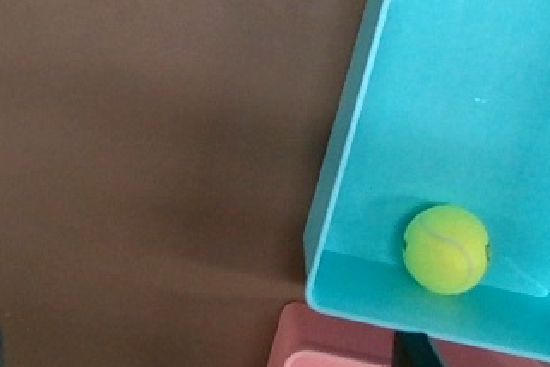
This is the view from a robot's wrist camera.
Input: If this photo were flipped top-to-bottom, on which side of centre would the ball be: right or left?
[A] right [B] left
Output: [A] right
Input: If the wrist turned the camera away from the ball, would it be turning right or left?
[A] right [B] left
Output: [B] left
